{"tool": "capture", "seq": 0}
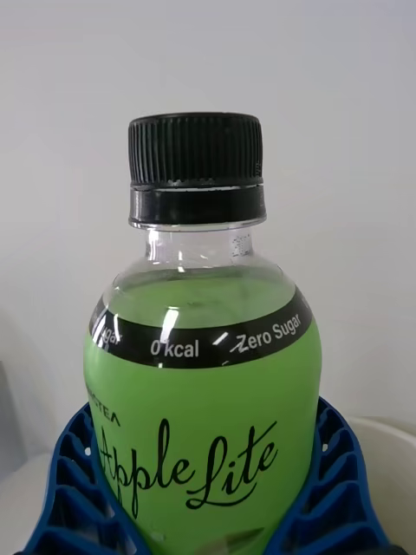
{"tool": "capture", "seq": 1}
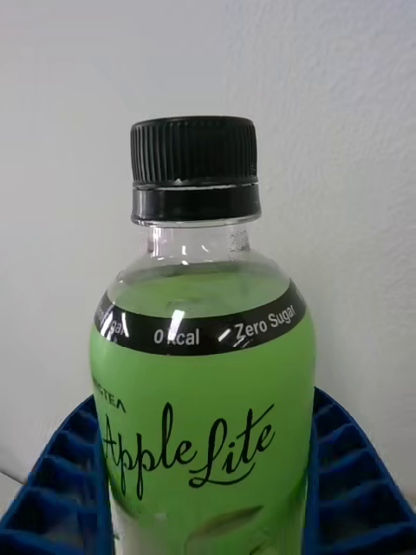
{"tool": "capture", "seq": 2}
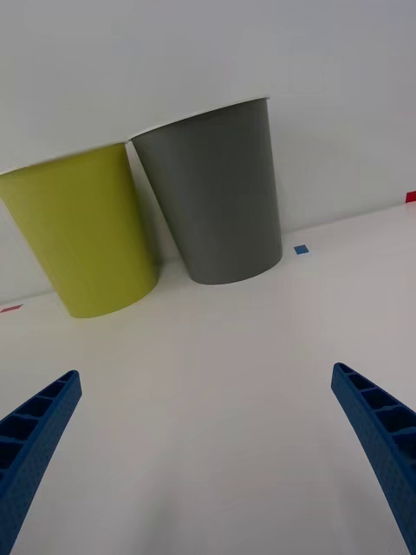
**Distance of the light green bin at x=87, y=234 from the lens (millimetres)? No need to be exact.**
The distance from the camera to the light green bin at x=87, y=234 is 470 millimeters.

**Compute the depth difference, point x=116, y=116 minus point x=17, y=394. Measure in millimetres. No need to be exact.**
The offset in depth of point x=116, y=116 relative to point x=17, y=394 is 186 millimeters.

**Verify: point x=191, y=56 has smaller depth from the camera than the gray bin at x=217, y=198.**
No

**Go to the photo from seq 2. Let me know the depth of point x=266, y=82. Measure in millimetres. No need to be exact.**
From the lens, point x=266, y=82 is about 539 millimeters away.

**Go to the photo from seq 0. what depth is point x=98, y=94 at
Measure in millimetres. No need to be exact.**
The distance from the camera to point x=98, y=94 is 285 millimeters.

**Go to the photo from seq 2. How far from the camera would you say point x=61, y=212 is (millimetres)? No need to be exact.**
Looking through the camera, point x=61, y=212 is about 451 millimeters away.

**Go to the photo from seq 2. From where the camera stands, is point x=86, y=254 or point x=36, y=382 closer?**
Out of point x=86, y=254 and point x=36, y=382, closest to the camera is point x=36, y=382.

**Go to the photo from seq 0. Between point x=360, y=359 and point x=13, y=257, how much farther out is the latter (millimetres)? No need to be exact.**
Depth-wise, point x=13, y=257 exceeds point x=360, y=359 by 252 millimeters.

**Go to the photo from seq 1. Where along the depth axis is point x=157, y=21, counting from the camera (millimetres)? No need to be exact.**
The depth of point x=157, y=21 is 258 millimeters.

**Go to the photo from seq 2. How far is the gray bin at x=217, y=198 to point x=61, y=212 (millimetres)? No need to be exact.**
The segment joining the gray bin at x=217, y=198 and point x=61, y=212 has a length of 208 millimeters.

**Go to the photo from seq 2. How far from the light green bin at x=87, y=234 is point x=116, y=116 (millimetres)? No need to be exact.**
Measured point to point, point x=116, y=116 and the light green bin at x=87, y=234 are 229 millimeters apart.

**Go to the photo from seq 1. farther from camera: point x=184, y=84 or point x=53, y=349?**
Between point x=184, y=84 and point x=53, y=349, the more distant from the lens is point x=53, y=349.

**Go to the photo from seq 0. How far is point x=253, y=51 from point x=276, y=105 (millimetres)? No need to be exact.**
The estimated distance from point x=276, y=105 to point x=253, y=51 is 34 millimeters.

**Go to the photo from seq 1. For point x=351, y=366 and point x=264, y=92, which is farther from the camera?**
Of point x=351, y=366 and point x=264, y=92, the one farther from the camera is point x=351, y=366.

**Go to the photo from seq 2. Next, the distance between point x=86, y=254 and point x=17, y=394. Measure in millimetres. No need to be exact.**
The estimated distance from point x=17, y=394 to point x=86, y=254 is 198 millimeters.

